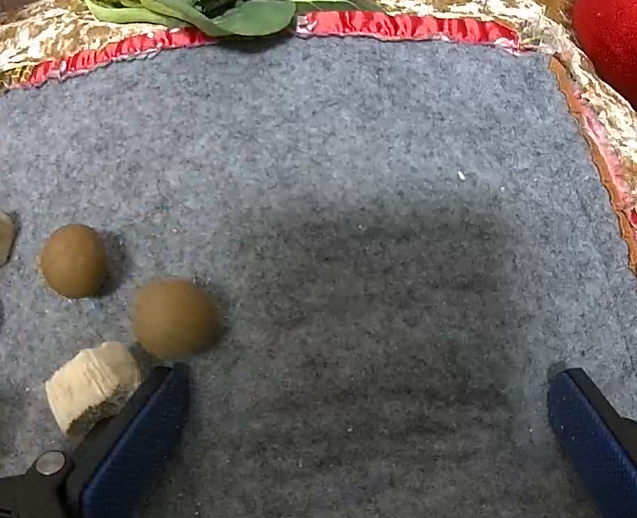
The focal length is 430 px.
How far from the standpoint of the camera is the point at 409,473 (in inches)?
3.87

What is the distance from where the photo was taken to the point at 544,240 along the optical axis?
12.7 centimetres

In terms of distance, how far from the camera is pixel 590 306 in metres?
0.117

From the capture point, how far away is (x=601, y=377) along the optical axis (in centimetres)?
10.7

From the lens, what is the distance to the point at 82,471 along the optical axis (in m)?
0.067

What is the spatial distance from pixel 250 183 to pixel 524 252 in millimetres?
91

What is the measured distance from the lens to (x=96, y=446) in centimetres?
7.6

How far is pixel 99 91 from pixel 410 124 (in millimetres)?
132

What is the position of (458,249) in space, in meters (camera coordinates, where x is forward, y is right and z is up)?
(0.126, 0.042, 0.003)

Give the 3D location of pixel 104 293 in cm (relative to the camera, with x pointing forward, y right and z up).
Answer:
(12.0, -6.6, -1.1)

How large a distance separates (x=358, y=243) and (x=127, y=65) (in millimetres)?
134

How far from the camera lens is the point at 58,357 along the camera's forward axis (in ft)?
0.360

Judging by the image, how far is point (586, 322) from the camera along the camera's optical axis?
115mm

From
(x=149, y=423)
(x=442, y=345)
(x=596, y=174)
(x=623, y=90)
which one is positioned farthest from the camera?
(x=623, y=90)

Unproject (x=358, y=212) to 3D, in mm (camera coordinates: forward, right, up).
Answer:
(131, 12, 14)

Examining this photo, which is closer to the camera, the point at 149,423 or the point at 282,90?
the point at 149,423

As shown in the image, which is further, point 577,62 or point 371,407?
point 577,62

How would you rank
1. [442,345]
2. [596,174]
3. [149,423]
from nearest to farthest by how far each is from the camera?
1. [149,423]
2. [442,345]
3. [596,174]

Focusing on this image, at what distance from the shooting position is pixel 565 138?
14.3 cm

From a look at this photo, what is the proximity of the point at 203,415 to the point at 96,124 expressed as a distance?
0.120m

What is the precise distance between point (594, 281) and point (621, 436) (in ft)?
0.215

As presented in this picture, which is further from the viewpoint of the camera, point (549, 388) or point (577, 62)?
point (577, 62)

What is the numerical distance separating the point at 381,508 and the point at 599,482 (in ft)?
0.176
